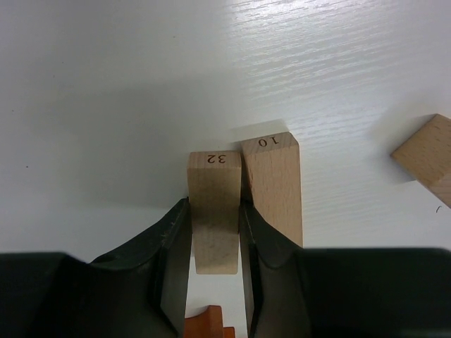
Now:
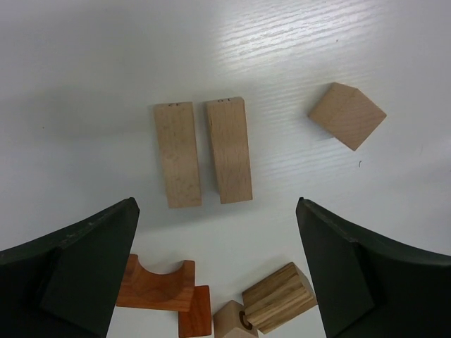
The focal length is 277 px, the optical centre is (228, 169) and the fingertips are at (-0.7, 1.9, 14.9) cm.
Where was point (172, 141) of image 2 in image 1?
[208, 207]
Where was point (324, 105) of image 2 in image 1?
[421, 148]
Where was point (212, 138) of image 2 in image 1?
[253, 195]
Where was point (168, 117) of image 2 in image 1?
[206, 179]
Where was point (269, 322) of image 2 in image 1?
out of view
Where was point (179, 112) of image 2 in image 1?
[222, 173]
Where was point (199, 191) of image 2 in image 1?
[236, 259]
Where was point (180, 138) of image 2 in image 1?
[219, 204]
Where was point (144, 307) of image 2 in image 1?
out of view
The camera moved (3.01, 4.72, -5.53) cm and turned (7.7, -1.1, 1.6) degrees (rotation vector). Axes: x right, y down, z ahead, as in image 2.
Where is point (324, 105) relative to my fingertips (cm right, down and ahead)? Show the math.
Match in image 1: (421, 148)
Lens distortion: small
With the camera's turn undone = (421, 148) rotated by (-7.7, 1.1, -1.6) degrees = (428, 180)
Disparity in x = 428 - 324 = 104 px
Pixels from centre = 428 - 228 = 200 px
Depth = (focal length * move right - pixels from centre * move ahead) / disparity = (277 * 3.01 - 200 * (-5.53)) / 104 = (833.77 - (-1106)) / 104 = 1939.77 / 104 = 18.7 cm
Right of the camera = (x - centre x) * depth / focal length = (324 - 228) * 18.7 / 277 = 6.5 cm
Down from the camera = (y - centre y) * depth / focal length = (105 - 169) * 18.7 / 277 = -4.3 cm
Offset = (right, down, depth) - fingertips = (6.5, -4.3, 18.7) - (-0.7, 1.9, 14.9) = (7.2, -6.2, 3.8) cm
Would closing now pinch that exact spot? no
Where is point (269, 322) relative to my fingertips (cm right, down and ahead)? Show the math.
Match in image 1: out of view, so can't triangulate
Depth ~ 24.5 cm
Right of the camera ~ 3.7 cm
Down from the camera ~ 13.7 cm
Offset = (right, down, depth) - fingertips = (3.7, 13.7, 24.5) - (-0.7, 1.9, 14.9) = (4.4, 11.8, 9.6) cm
Would closing now pinch that exact spot? no
